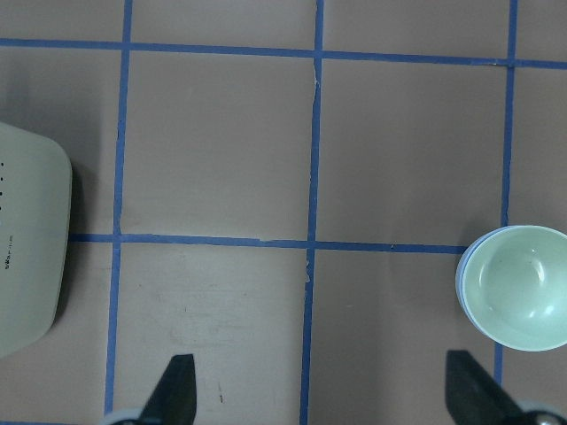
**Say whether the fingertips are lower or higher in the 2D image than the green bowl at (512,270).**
lower

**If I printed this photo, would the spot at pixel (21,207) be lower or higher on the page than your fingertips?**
higher

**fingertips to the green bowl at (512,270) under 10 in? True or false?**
false

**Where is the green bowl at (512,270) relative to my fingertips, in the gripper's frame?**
right 10.3 in, down 2.0 in, forward 13.4 in

